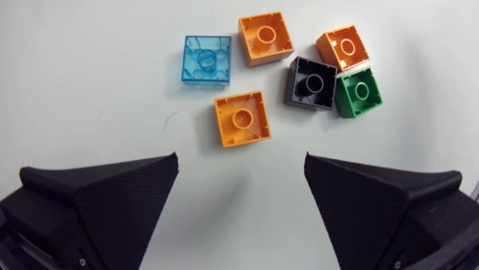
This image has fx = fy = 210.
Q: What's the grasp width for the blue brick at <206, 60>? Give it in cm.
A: 3.2 cm
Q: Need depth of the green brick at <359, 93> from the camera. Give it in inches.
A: 5.8 in
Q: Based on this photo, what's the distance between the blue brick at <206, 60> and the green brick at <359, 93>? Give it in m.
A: 0.118 m
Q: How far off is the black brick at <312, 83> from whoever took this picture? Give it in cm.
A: 14.5 cm
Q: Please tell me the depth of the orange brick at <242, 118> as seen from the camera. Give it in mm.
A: 138 mm
